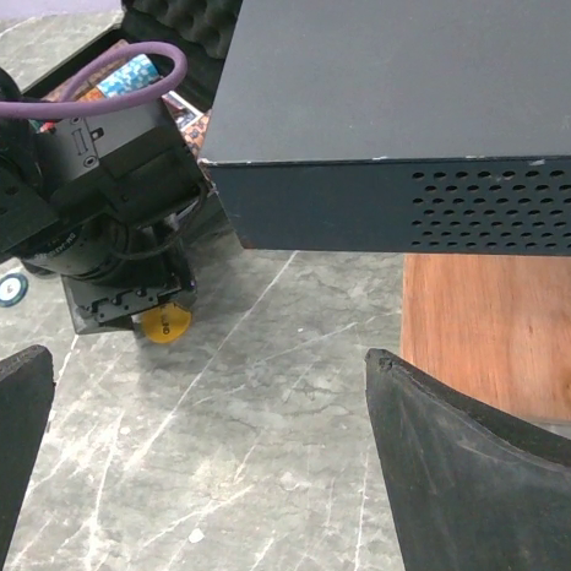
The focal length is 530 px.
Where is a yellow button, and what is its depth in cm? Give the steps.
Pixel: (168, 324)
Edge pixels: (143, 331), (191, 315)
Size in pixels = √((191 - 143)² + (331 - 315)²) = 51 px
Actual size ≈ 4.5 cm
Distance from the camera = focal length × actual size / size in pixels = 530 × 4.5 / 51 = 46.8 cm
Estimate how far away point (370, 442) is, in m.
0.39
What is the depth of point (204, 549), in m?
0.39
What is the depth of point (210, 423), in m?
0.43
